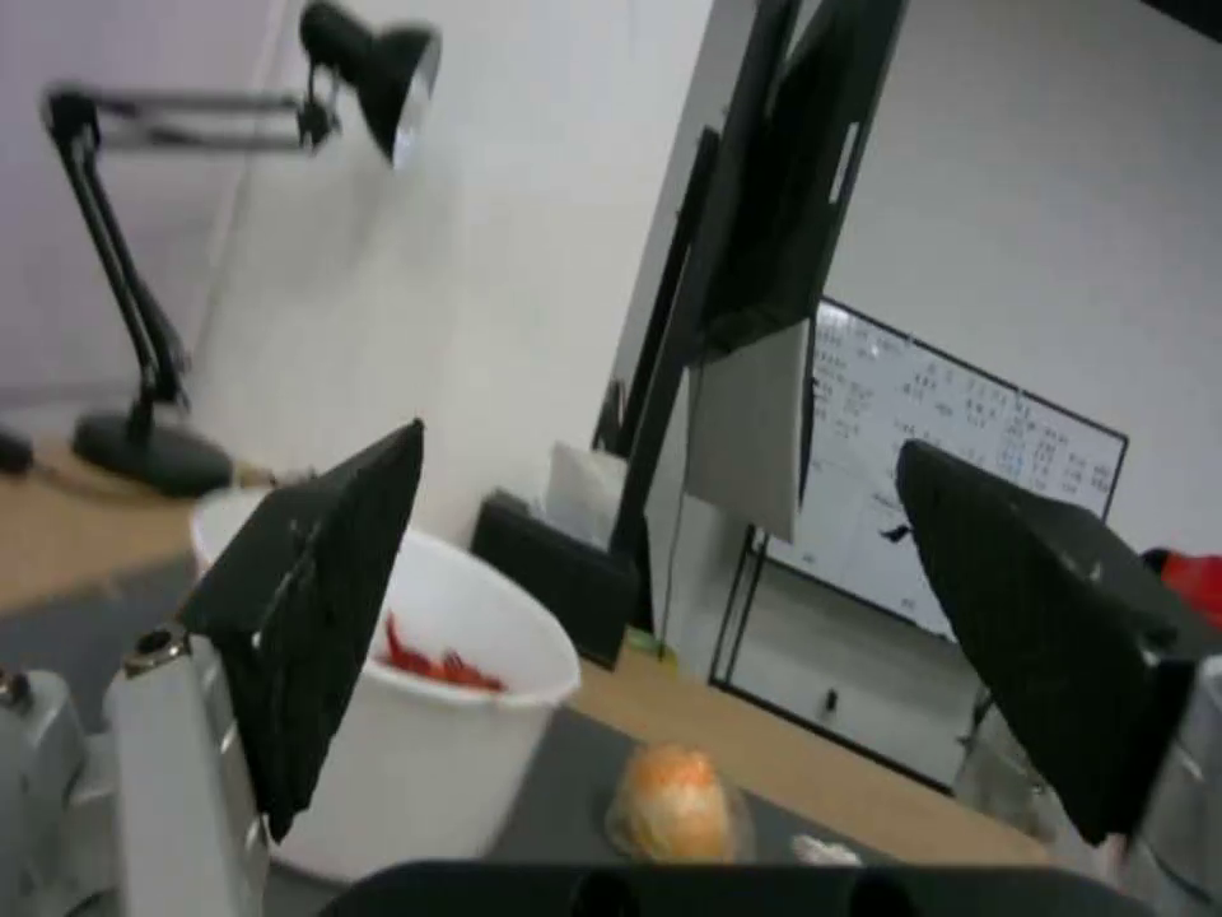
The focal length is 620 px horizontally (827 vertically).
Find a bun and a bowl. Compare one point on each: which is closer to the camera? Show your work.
Bun: at (674, 803), depth ≈ 41.9 cm
Bowl: at (433, 750), depth ≈ 29.2 cm
Depths: 29.2 < 41.9
Closer: bowl
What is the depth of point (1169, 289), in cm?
300.6
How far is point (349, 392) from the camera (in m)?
0.846
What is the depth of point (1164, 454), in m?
3.043
